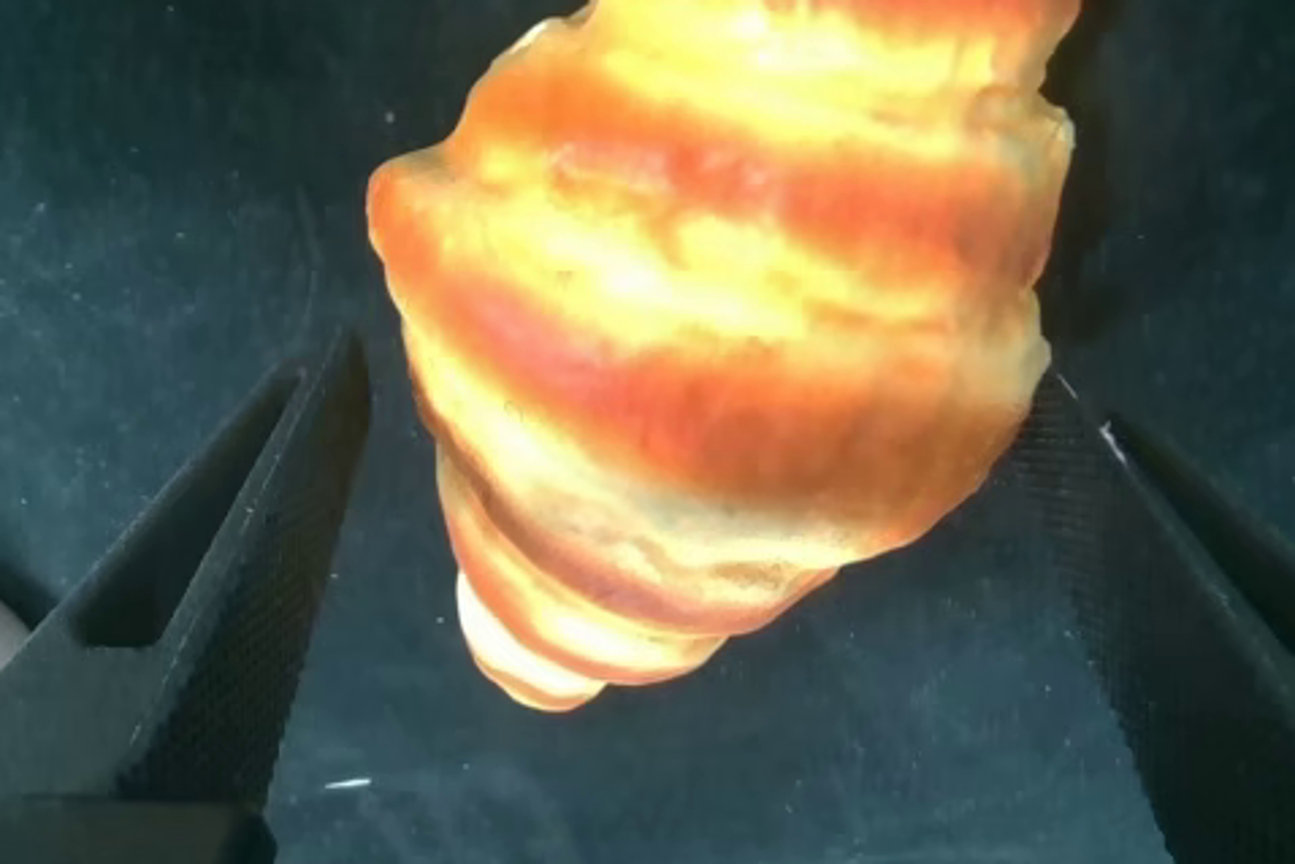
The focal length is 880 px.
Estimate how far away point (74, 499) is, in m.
0.17
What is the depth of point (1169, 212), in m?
0.11
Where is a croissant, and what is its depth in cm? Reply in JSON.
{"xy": [738, 277], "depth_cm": 8.3}
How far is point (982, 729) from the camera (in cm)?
17.7
